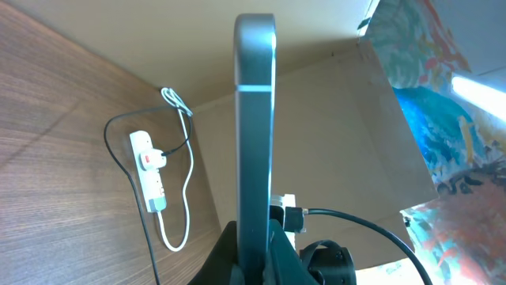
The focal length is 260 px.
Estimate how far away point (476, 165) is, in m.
2.06
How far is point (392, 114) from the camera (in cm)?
90.7
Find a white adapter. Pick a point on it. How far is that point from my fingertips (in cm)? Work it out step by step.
Where the fingertips would meet: pixel (250, 233), depth ≈ 9.5 cm
White adapter: pixel (150, 159), depth ≈ 60.2 cm
Ahead = object depth - fingertip depth = 60.2 - 9.5 = 50.7 cm
Right of the fingertips ≈ -24.1 cm
Down from the fingertips ≈ 0.5 cm
Distance = √(ahead² + right² + down²) = √(50.7² + (-24.1)² + 0.5²) = 56.1 cm
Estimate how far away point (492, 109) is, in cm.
190.8
